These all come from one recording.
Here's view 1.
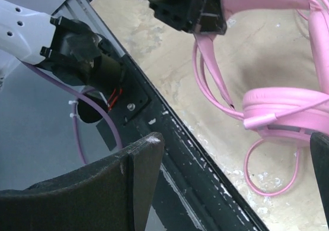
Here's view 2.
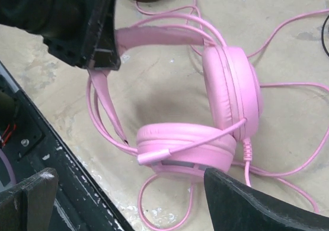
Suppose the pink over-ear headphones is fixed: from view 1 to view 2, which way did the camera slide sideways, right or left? right
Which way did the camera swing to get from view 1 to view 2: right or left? right
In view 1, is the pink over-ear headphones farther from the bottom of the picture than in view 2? yes
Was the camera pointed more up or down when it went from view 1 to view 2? up
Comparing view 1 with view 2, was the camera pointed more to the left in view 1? yes
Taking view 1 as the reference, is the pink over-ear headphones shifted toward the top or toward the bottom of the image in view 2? toward the bottom
